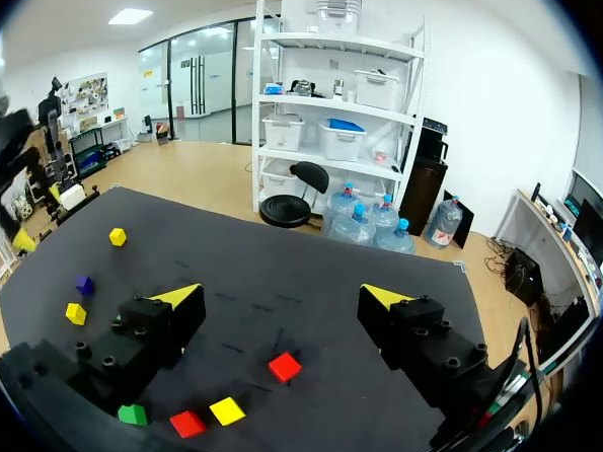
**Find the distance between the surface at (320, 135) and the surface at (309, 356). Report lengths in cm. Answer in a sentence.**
The distance from the surface at (320, 135) to the surface at (309, 356) is 147.1 centimeters.

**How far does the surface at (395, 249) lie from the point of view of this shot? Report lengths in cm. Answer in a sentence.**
The distance from the camera to the surface at (395, 249) is 108.2 centimeters.

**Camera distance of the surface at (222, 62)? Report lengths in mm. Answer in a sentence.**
Looking through the camera, the surface at (222, 62) is about 2505 millimeters away.

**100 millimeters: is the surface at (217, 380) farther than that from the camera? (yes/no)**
yes

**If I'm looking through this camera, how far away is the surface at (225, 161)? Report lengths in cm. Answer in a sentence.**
The distance from the camera to the surface at (225, 161) is 271.5 centimeters.

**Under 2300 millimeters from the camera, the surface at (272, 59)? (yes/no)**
yes

